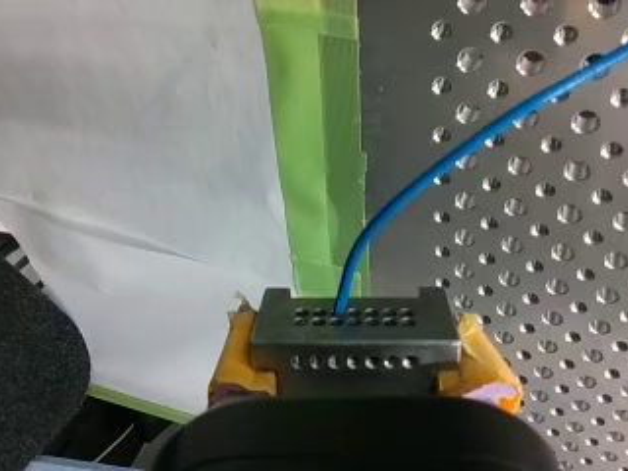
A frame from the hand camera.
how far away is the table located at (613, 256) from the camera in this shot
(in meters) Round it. About 0.23 meters.
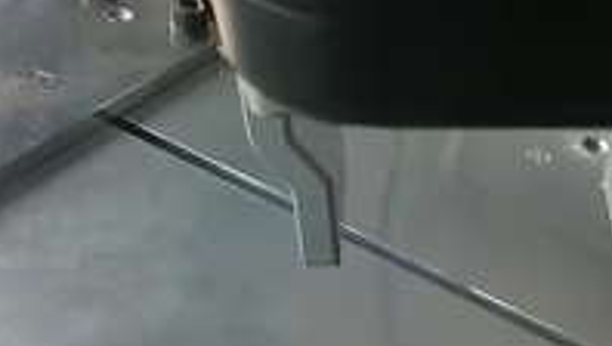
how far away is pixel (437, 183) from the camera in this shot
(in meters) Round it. About 0.22 meters.
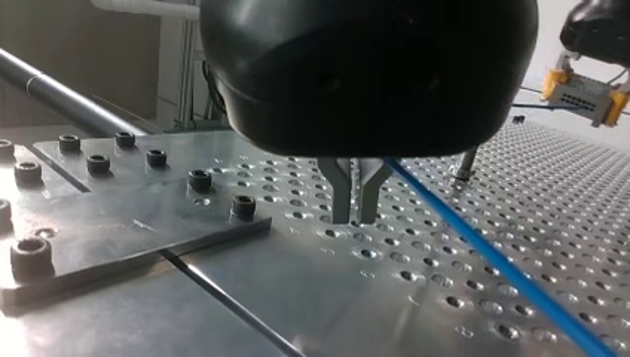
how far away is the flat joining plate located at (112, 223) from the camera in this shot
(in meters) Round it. About 0.16 meters.
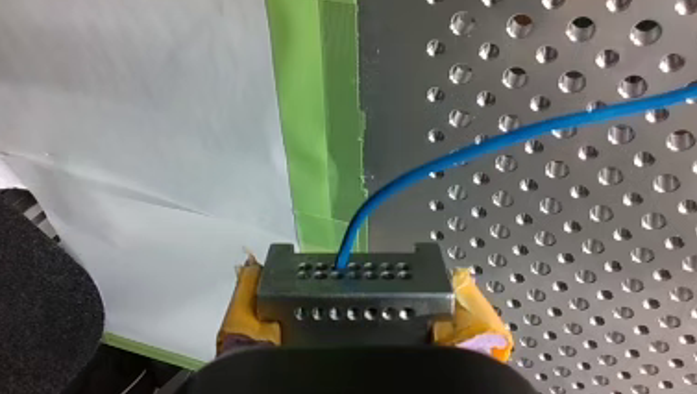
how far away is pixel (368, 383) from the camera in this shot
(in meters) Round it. About 0.08 meters.
